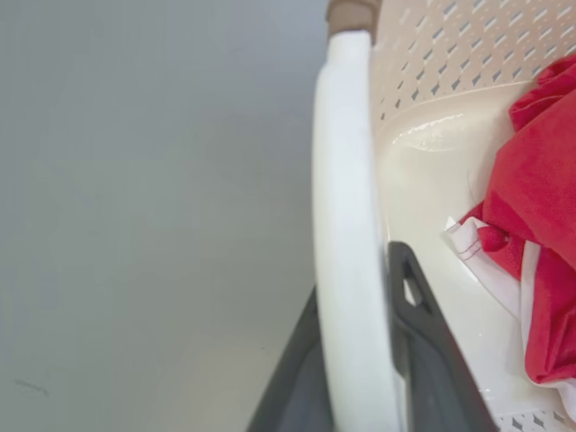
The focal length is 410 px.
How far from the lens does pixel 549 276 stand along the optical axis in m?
0.180

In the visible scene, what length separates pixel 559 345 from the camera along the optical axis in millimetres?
175

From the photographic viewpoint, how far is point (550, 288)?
0.181 metres

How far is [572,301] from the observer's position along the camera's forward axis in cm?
17.8
